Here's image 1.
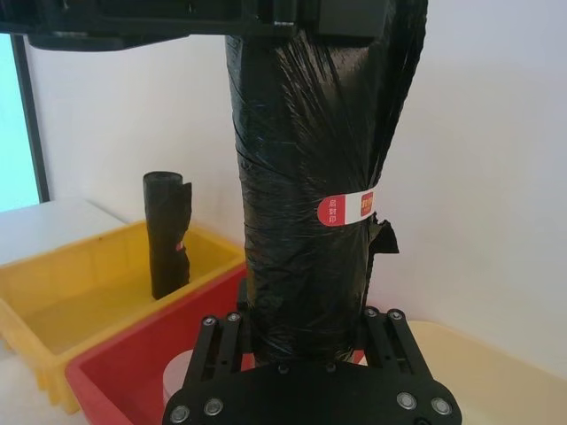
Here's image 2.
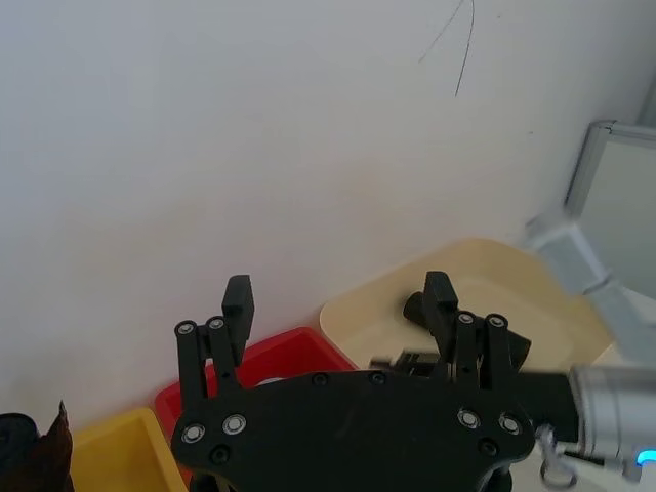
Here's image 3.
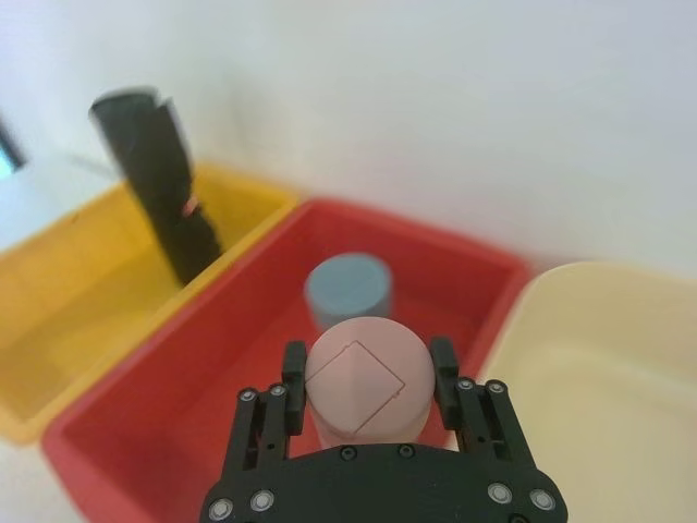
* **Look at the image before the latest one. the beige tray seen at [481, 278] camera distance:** 0.680 meters
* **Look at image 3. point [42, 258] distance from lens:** 0.396 meters
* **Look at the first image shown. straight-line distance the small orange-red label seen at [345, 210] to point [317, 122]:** 0.032 meters
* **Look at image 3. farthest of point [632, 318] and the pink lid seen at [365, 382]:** point [632, 318]
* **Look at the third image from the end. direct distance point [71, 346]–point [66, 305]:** 0.070 meters
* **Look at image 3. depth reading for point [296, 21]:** 0.339 meters
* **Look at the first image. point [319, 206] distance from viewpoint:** 0.113 meters
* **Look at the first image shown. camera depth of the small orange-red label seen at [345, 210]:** 0.116 meters
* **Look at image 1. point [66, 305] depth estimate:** 0.421 meters
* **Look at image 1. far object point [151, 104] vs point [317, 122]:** point [151, 104]
